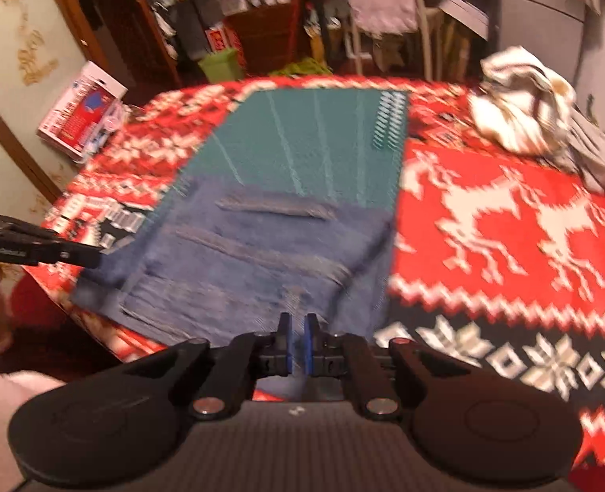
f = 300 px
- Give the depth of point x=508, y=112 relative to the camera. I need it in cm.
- About 29.3 centimeters.
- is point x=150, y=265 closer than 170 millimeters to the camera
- No.
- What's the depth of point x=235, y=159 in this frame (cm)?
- About 38.9 centimeters.
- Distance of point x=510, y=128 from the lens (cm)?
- About 29.4 centimeters.
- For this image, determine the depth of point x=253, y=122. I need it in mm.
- About 445 millimeters.
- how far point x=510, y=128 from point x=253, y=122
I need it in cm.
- About 38.6 centimeters.
